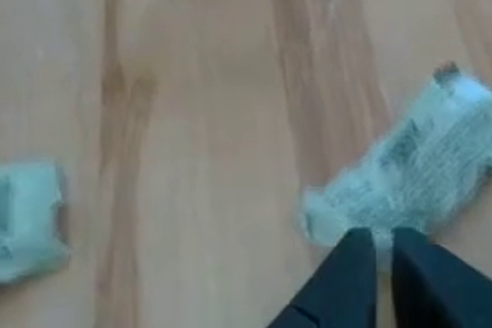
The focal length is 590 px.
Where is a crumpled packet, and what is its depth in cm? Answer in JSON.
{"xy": [418, 162], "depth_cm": 12.2}
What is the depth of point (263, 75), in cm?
14.9
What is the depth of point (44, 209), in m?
0.13
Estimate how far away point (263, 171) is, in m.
0.14
